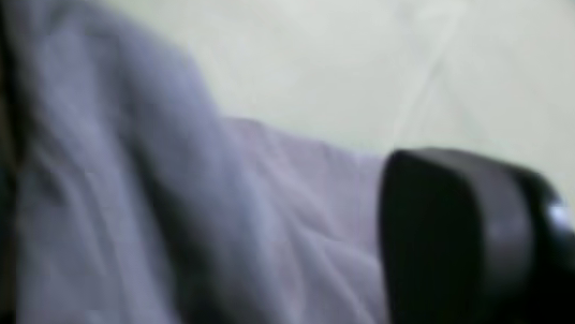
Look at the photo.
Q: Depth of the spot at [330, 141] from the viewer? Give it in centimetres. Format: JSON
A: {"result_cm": 32.4}
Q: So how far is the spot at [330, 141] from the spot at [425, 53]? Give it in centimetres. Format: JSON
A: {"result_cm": 9.7}
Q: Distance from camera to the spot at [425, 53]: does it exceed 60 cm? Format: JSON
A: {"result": false}
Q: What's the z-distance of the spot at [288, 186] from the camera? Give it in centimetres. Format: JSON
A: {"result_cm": 25.0}
